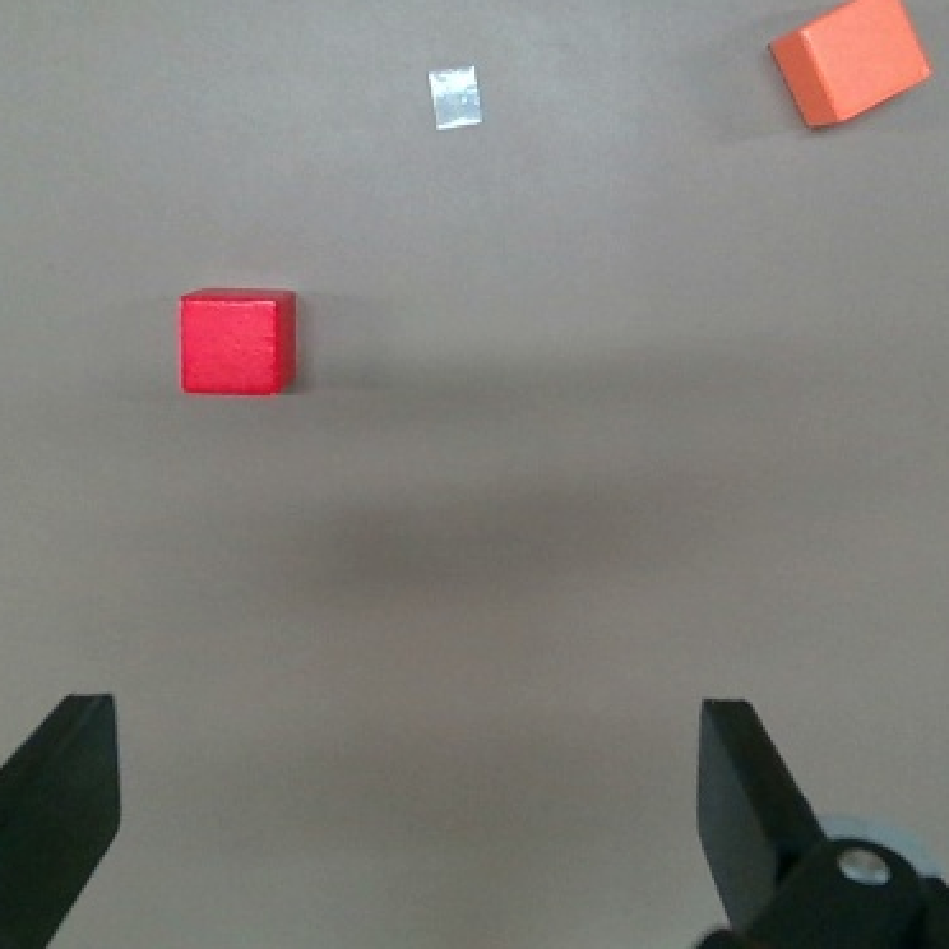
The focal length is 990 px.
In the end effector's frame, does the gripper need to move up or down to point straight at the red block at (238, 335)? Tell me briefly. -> The gripper should go up.
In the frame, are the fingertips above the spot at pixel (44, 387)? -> Nope.
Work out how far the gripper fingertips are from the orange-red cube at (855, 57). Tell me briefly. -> Estimated at 40.5 centimeters.
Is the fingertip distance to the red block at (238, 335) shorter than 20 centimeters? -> Nope
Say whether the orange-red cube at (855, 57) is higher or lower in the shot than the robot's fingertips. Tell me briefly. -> In the shot, the orange-red cube at (855, 57) appears higher than the robot's fingertips.
